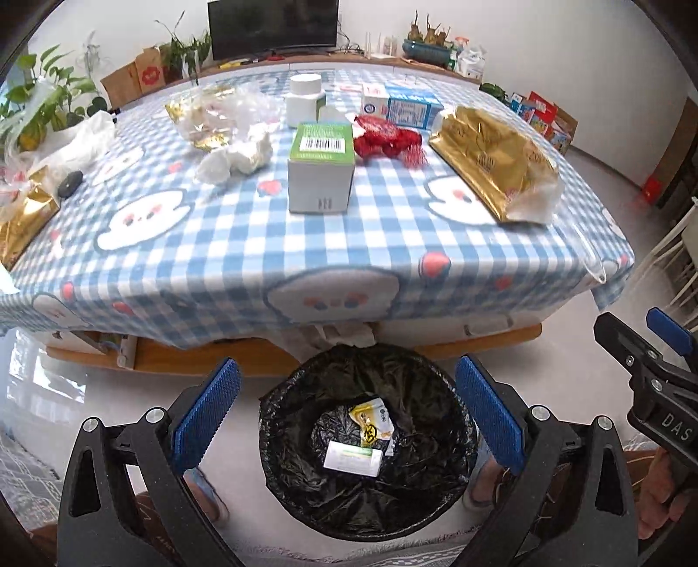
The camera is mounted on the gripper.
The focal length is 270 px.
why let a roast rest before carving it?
Resting helps the meat keep its juices when you cut it.
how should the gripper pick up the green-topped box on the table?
grip opposite sides gently, don't crush it
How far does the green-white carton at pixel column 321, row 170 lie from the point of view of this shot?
About 0.174 m.
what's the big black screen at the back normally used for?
watching TV or video
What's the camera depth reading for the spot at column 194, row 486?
0.367 m, roughly.
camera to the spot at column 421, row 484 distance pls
Its depth is about 0.315 m.
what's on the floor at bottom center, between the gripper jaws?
a trash bin with a black liner
